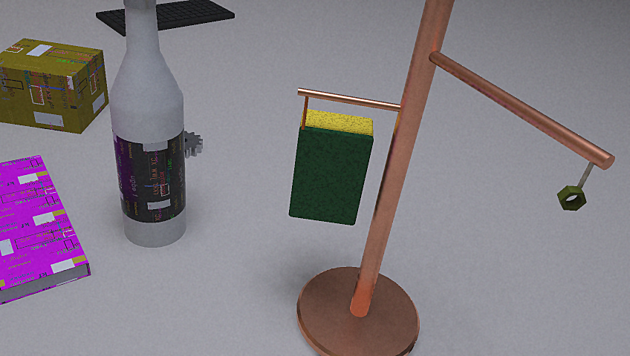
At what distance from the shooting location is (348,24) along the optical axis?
54.66 inches

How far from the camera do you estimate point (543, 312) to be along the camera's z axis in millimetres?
621

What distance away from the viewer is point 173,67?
1.043m

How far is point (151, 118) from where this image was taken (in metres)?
0.526

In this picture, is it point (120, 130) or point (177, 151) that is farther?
point (177, 151)

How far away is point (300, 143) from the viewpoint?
1.485 feet

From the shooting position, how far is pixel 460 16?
1582 mm

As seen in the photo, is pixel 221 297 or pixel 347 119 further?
pixel 221 297

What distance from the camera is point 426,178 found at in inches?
32.57

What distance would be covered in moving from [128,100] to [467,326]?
443 mm

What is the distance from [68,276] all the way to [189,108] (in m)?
0.420

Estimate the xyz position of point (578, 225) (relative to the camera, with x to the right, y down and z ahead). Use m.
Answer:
(0.395, 0.072, 0.774)

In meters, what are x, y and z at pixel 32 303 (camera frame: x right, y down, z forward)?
(-0.296, 0.132, 0.540)

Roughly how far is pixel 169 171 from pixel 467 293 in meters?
0.384

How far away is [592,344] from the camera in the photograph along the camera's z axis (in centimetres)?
59.0

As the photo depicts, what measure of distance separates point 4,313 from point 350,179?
379 mm

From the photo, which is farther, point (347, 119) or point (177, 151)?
point (177, 151)

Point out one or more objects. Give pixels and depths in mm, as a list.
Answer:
- sponge (330, 167): 465 mm
- box (52, 85): 760 mm
- bottle (148, 135): 537 mm
- keyboard (172, 15): 1234 mm
